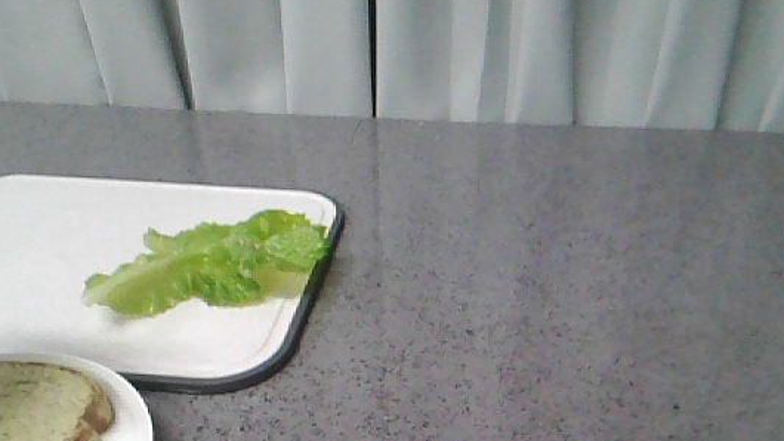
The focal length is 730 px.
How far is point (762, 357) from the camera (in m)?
0.43
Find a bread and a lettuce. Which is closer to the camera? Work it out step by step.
Bread: at (14, 426), depth ≈ 35.4 cm
Lettuce: at (221, 264), depth ≈ 47.3 cm
Comparison: 35.4 < 47.3
Closer: bread
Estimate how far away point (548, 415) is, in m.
0.40
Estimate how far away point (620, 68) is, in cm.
70.2
